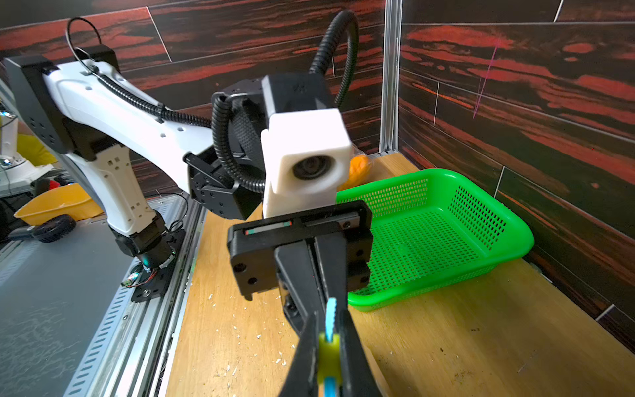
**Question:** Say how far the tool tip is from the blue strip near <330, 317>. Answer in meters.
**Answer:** 0.008 meters.

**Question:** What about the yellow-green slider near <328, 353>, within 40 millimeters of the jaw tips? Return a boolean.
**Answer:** True

